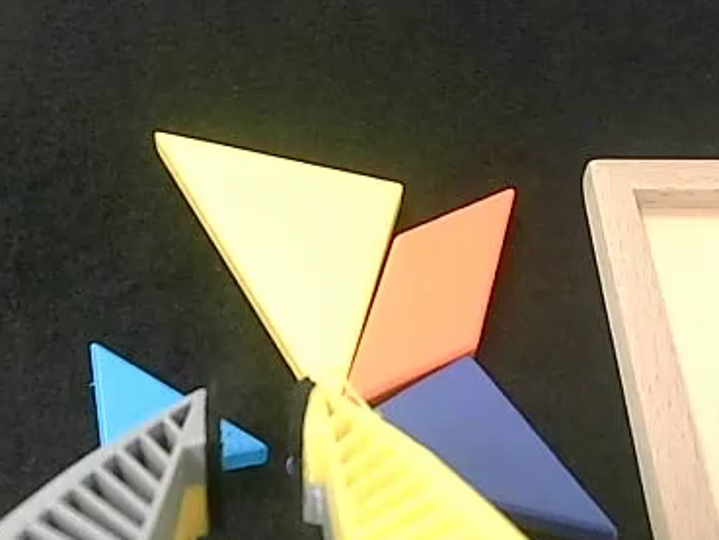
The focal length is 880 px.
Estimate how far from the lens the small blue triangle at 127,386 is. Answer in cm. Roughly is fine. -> About 19 centimetres.
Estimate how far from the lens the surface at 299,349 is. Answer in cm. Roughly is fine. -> About 20 centimetres.
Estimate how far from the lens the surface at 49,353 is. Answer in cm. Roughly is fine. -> About 20 centimetres.
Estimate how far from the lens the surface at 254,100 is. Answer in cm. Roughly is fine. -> About 25 centimetres.
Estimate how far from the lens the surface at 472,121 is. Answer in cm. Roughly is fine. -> About 25 centimetres.
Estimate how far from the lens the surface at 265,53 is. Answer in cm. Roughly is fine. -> About 26 centimetres.
